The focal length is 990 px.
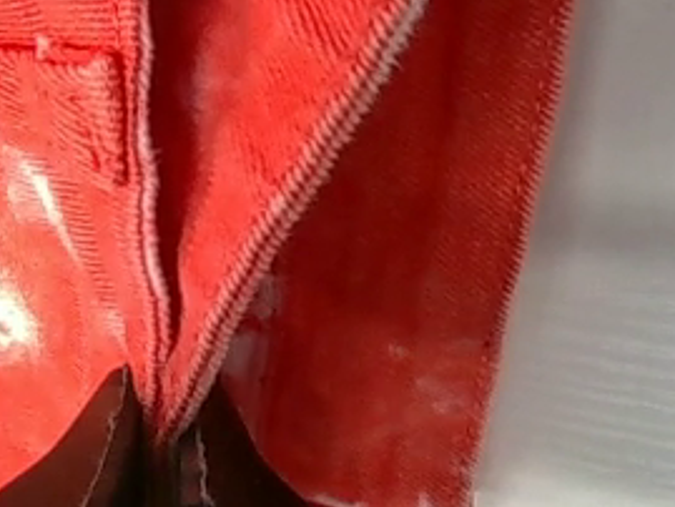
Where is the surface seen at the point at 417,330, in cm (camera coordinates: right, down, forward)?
(1.3, 1.3, 16.5)

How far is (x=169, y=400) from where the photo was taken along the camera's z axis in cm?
13.2

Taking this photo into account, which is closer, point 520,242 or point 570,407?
point 520,242

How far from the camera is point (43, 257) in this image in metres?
0.18

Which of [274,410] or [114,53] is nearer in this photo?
[114,53]

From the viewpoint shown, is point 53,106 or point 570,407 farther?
point 570,407

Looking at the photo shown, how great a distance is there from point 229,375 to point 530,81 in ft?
0.23

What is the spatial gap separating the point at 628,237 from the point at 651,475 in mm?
52

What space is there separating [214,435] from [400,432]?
0.07m

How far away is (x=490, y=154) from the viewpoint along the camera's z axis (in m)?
0.15

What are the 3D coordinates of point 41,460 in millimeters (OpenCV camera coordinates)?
(-32, 22, 101)

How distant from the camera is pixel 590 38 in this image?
0.14 m

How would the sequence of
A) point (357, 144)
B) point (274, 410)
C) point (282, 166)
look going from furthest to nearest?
point (274, 410) → point (357, 144) → point (282, 166)

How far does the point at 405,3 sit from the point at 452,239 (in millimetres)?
46

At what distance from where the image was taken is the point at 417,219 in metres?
0.15

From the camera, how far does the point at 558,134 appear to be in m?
0.15

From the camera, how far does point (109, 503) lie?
0.10 m

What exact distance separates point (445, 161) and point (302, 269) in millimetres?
29

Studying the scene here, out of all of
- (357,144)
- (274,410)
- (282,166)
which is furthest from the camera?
(274,410)

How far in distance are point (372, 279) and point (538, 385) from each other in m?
0.04

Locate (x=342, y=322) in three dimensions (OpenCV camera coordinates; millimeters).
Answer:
(0, 12, 166)

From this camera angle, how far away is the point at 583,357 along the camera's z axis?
0.572ft

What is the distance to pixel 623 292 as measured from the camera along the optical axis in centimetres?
16.4
